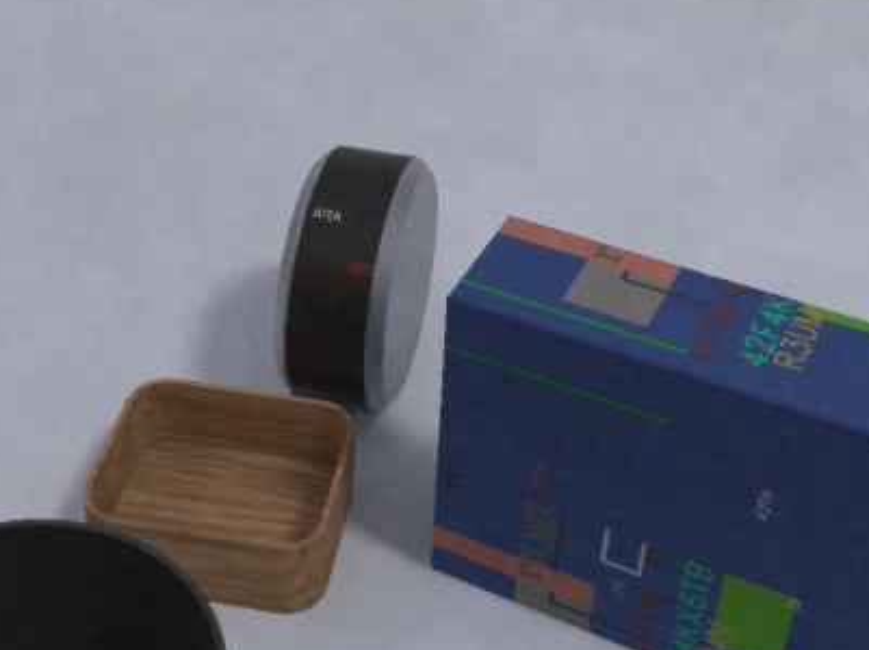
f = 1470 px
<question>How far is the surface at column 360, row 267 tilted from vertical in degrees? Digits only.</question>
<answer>42</answer>
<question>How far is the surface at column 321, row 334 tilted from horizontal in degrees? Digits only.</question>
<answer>78</answer>
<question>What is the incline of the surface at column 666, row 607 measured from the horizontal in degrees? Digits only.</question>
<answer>90</answer>
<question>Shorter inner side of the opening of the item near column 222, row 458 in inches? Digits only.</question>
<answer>2</answer>
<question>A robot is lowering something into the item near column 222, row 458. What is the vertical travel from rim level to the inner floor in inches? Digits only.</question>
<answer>1</answer>
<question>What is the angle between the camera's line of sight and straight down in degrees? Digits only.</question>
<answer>51</answer>
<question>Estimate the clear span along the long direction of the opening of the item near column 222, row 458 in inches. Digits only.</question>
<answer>3</answer>
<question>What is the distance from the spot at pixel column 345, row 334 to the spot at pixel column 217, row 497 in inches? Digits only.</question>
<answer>3</answer>
